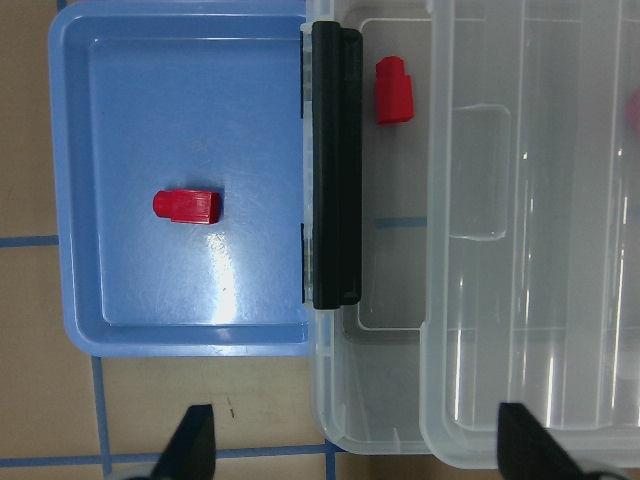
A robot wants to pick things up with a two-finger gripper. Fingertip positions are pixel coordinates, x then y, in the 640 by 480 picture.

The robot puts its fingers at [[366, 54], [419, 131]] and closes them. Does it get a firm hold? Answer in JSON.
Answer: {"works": true}

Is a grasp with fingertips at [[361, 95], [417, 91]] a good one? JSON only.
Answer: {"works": true}

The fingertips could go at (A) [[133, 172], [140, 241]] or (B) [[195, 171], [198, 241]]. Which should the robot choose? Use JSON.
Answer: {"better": "B", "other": "misses"}

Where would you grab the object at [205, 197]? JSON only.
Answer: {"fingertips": [[188, 232], [189, 180]]}

